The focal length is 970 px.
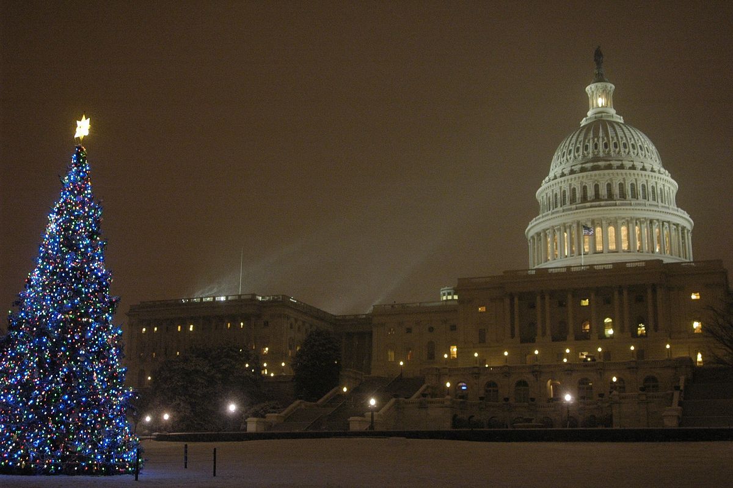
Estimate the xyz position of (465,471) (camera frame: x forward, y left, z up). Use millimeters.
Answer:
(32719, -3357, -7696)

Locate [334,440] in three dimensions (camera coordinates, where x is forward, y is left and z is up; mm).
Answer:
(59438, 1970, -12066)

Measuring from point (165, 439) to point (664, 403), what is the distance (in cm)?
3824

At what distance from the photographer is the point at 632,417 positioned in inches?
2963

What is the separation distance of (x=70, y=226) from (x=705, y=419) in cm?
5003

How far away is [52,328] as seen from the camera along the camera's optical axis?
31875 millimetres

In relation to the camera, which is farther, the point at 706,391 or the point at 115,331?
the point at 706,391

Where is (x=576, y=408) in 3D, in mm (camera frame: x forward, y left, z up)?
(79812, -17311, -13531)

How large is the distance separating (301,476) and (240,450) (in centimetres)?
2010

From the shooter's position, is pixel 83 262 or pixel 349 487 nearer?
pixel 349 487

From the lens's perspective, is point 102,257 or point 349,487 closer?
point 349,487

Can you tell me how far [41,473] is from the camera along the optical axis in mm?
31078

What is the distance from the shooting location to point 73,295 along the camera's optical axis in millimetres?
32219

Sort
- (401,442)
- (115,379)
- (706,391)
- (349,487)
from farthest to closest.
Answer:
(706,391) → (401,442) → (115,379) → (349,487)

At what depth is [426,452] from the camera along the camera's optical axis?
44.8 meters

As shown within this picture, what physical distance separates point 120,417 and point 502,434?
27.6 m

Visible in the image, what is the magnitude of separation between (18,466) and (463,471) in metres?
14.6

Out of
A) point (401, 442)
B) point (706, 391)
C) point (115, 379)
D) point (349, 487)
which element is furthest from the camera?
point (706, 391)

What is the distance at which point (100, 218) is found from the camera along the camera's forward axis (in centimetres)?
3344

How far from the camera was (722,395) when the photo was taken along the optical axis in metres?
75.6

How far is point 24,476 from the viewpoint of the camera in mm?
30844

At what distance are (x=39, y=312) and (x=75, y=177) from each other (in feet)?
15.8

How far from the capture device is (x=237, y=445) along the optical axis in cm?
5766
